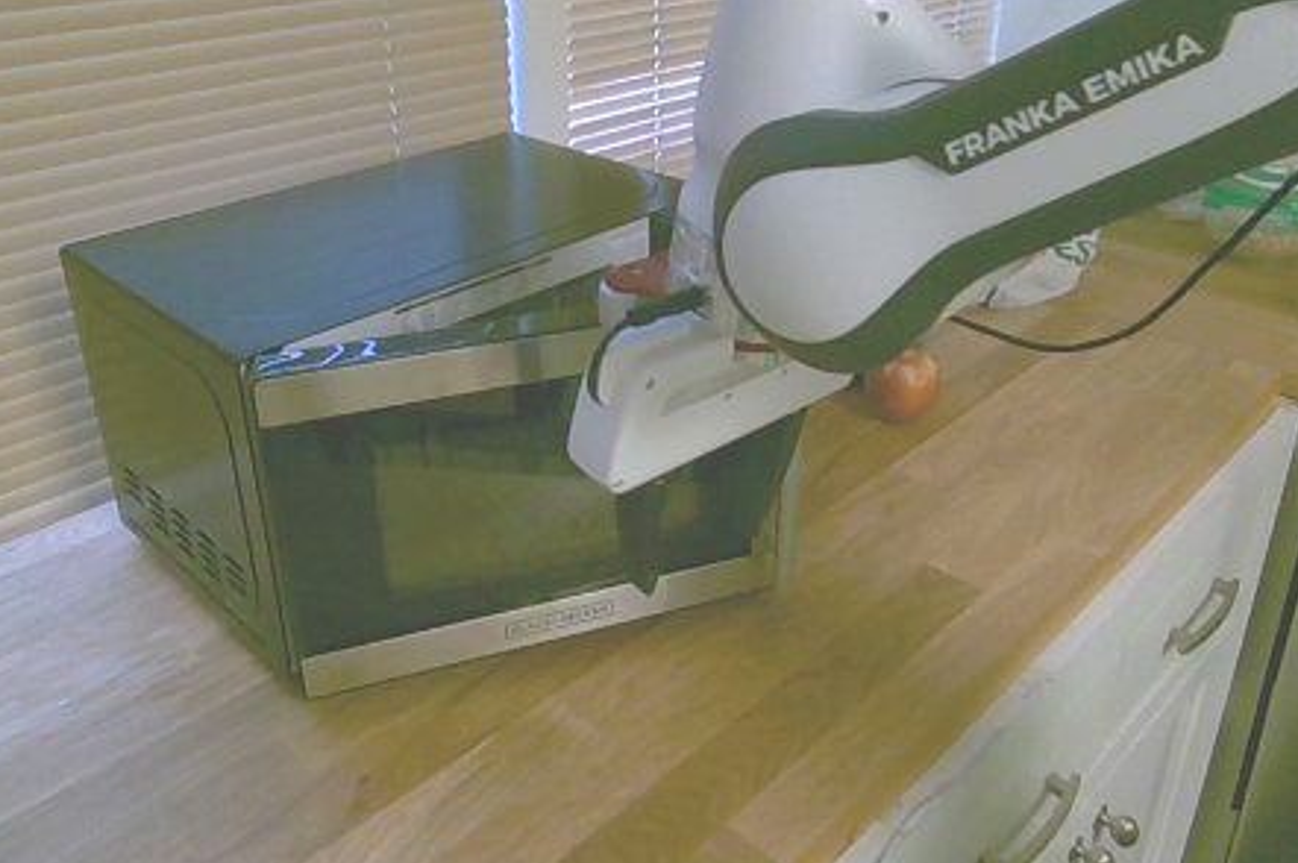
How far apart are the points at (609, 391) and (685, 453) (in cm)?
7.0
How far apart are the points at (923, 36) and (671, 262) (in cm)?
16.5
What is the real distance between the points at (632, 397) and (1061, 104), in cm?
25.0
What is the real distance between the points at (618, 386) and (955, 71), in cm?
20.4
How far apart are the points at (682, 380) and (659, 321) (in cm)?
3.3
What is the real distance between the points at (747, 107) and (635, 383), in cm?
13.5
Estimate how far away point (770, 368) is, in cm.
62.0
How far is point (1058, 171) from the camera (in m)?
0.369
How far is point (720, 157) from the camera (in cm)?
53.5
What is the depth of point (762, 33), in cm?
50.3
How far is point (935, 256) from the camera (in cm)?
39.8
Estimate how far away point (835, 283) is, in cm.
41.3
